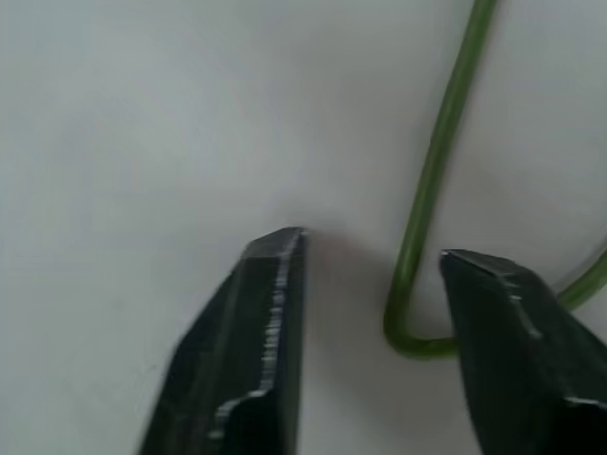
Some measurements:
Where along the depth axis is the spot at pixel (x=261, y=197), counting from the camera?
A: 112 millimetres
B: 64 millimetres
=> A
Please identify which of the spot at pixel (x=552, y=165) and the spot at pixel (x=508, y=277) is nearest the camera.
A: the spot at pixel (x=552, y=165)
B: the spot at pixel (x=508, y=277)
=> B
How long would a straight line from the spot at pixel (x=508, y=277) to the spot at pixel (x=546, y=90) be?
A: 138 millimetres
B: 47 millimetres
C: 81 millimetres
D: 235 millimetres
=> B
is the spot at pixel (x=254, y=343) more distant from the lens than the spot at pixel (x=546, y=90)
A: No
B: Yes
=> A
what's the real distance the spot at pixel (x=254, y=343) to the spot at pixel (x=354, y=156)
A: 56 millimetres
B: 34 millimetres
C: 153 millimetres
D: 92 millimetres
=> A
60 millimetres — is the spot at pixel (x=527, y=223) closer than that to the camera?
A: No
B: Yes
=> A
camera to the spot at pixel (x=354, y=156) distance pls
A: 318 millimetres
B: 186 millimetres
C: 64 millimetres
D: 109 millimetres
=> D
